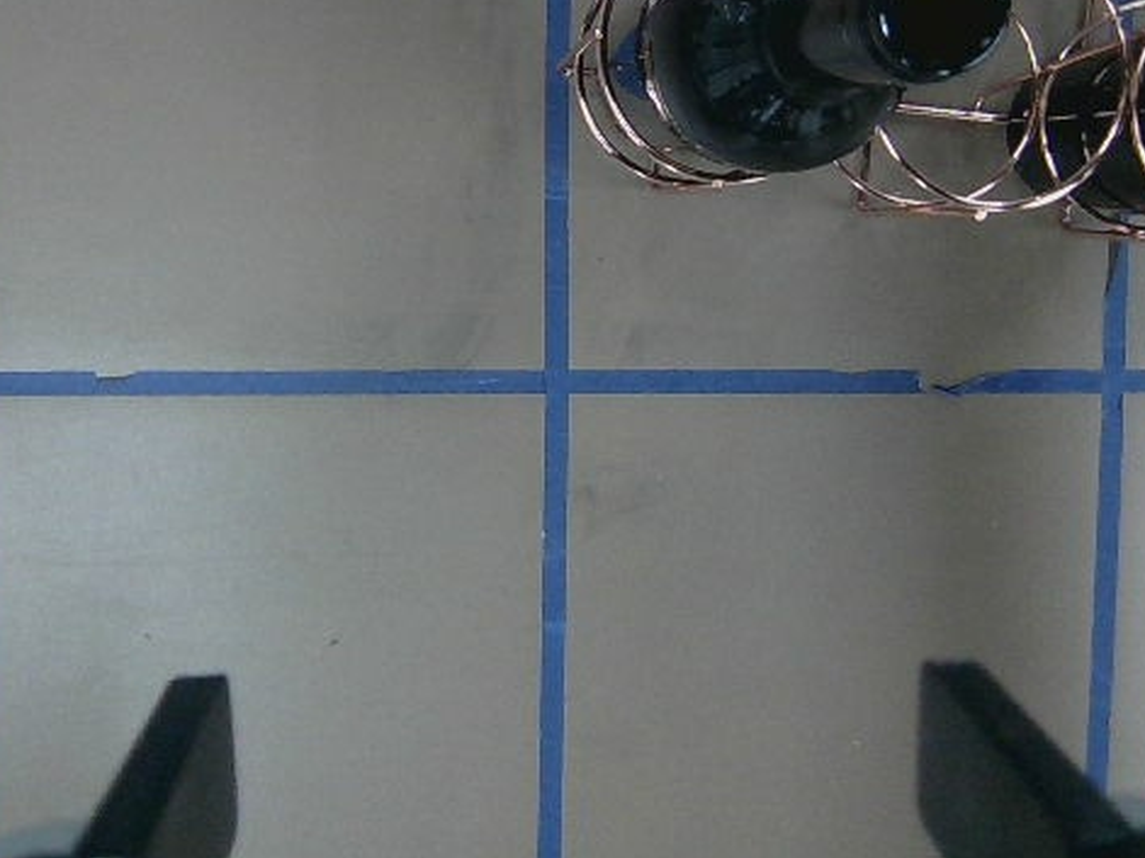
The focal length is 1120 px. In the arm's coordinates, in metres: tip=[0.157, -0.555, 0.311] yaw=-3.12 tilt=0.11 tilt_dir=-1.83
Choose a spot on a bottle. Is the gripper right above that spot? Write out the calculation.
Bottle: pixel (788, 32)
Spot straight below the gripper: (494, 424)
Gap right in the picture: about 0.065 m
Gap up in the picture: about 0.118 m
Picture right, in the arm's axes = (cos(yaw), sin(yaw)) = (cos(-3.12), sin(-3.12)) = (-1.000, -0.022)
Picture up, in the arm's axes = (-sin(yaw), cos(yaw)) = (0.022, -1.000)
Move = gap right * picture right + gap up * picture up = 0.065 * (-1.000, -0.022) + 0.118 * (0.022, -1.000) = (-0.062, -0.119) m
New position = tip + move = (0.157, -0.555) + (-0.062, -0.119) = (0.095, -0.674) m
Length of the move = sqrt((-0.062)^2 + (-0.119)^2) = 0.134 m
Lined up (within 0.02 m)? 0.134 >= 0.02, so no
